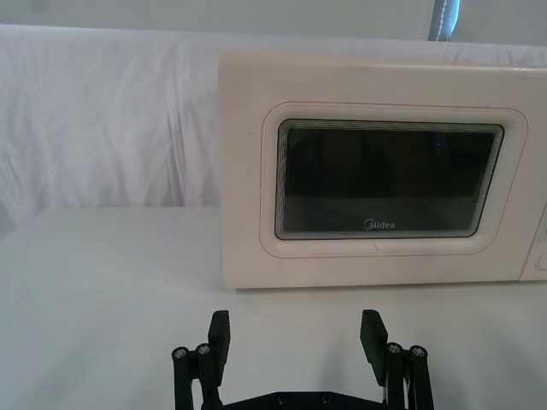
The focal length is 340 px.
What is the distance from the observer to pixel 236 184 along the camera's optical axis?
1.027ft

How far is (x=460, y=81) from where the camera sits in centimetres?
30.7

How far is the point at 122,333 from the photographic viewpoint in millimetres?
330

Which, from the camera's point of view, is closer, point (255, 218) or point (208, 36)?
point (255, 218)

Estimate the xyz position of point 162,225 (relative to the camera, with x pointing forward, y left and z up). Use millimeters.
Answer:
(552, 184, -33)

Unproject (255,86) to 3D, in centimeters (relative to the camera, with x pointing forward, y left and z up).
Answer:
(28.0, 1.7, 9.9)

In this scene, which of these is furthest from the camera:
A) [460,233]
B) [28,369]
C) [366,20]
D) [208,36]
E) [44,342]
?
[366,20]

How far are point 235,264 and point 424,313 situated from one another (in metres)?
0.212

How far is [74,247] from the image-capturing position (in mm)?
479

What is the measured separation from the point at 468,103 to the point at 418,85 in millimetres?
56

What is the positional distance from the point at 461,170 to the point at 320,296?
0.203 meters

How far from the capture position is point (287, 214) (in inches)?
13.34

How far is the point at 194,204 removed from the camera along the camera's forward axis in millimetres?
699

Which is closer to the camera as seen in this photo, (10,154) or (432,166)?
(432,166)

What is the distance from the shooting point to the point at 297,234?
349mm

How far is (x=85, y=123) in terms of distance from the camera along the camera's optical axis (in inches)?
24.50

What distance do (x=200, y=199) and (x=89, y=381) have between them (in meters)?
0.448

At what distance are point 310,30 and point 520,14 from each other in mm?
539

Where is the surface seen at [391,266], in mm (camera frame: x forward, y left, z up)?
(380, -130, -68)

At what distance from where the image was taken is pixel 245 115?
0.289m

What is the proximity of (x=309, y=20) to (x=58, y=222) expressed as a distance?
0.711 metres

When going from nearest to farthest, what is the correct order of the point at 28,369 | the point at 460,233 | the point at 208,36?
the point at 28,369 → the point at 460,233 → the point at 208,36
